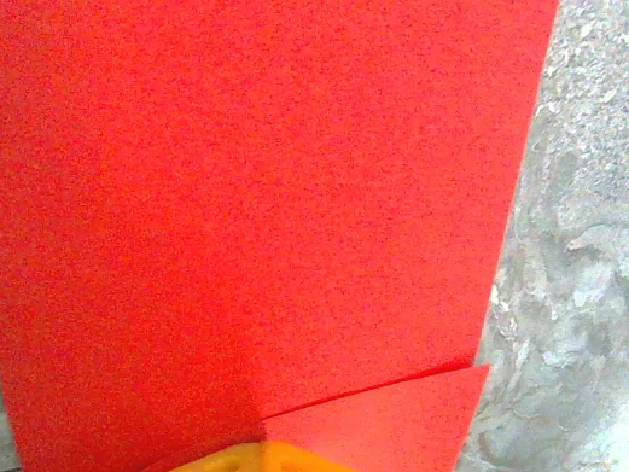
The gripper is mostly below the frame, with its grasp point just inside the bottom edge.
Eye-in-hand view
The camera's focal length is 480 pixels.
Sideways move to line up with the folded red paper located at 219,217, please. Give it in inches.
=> Left 0.2 inches.
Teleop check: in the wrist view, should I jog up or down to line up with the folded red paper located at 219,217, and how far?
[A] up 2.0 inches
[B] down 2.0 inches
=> [A] up 2.0 inches
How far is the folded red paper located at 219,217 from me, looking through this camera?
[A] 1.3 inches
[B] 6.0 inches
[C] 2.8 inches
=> [C] 2.8 inches
